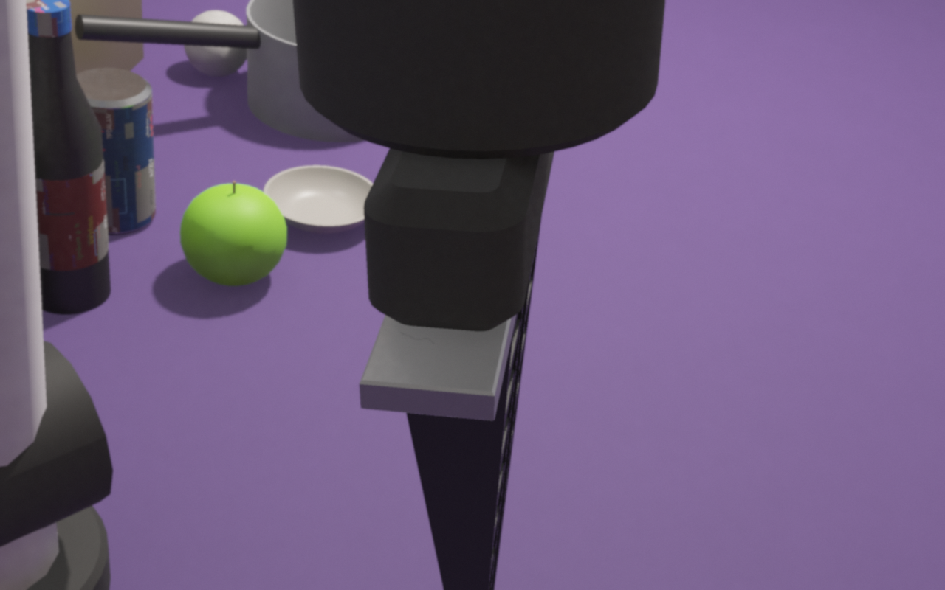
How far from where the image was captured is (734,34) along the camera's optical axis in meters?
1.516

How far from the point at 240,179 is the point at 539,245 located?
0.276 meters

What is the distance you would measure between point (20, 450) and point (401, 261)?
443 mm

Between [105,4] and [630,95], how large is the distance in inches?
40.37

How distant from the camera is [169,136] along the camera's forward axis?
1.117 meters

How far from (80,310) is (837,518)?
0.563m

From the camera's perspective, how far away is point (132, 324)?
88.0cm

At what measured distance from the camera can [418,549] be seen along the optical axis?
2.412 feet

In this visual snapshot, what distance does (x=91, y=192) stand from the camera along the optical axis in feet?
2.744

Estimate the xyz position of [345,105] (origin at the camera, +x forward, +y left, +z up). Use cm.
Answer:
(20.2, 2.2, 3.2)

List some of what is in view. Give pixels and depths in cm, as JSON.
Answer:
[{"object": "can", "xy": [124, 145], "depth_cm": 92.5}]

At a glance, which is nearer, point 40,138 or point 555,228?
point 40,138

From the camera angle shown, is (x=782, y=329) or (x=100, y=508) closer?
(x=100, y=508)

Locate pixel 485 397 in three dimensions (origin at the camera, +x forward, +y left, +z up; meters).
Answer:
(0.192, -0.002, -0.017)

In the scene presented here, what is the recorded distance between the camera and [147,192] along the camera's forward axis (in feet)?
3.172

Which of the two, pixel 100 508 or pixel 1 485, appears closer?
pixel 1 485

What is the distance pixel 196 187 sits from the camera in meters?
1.049

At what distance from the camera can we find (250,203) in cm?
90.1
